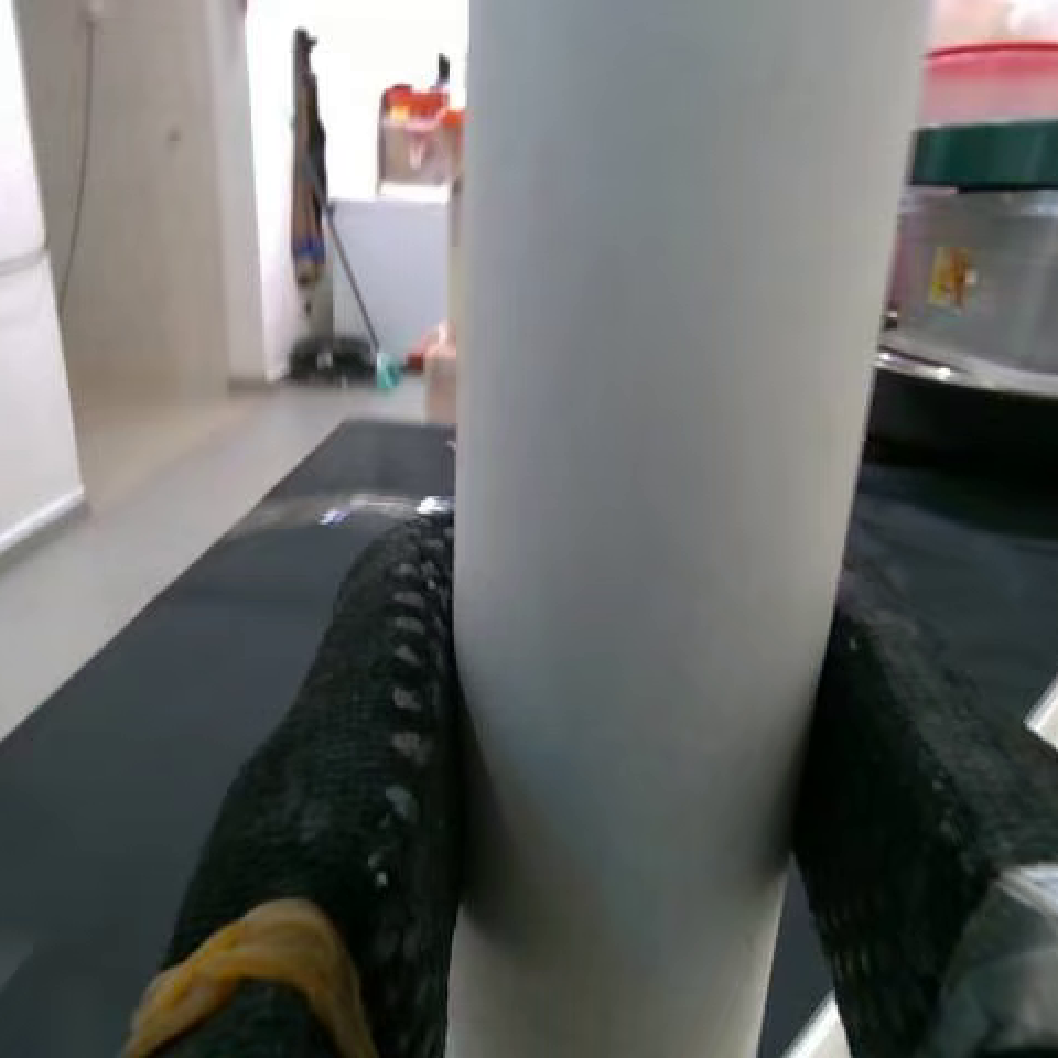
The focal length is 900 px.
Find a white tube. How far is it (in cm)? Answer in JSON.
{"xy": [686, 166], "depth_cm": 5.6}
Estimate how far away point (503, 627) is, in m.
0.068
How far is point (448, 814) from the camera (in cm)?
7.0
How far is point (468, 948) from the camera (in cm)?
8.1
